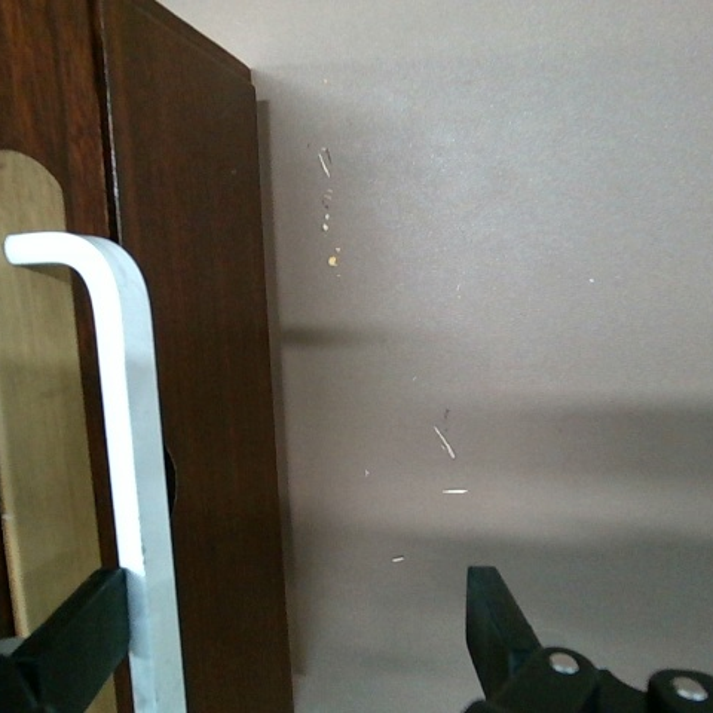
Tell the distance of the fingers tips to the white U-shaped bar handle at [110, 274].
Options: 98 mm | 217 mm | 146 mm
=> 98 mm
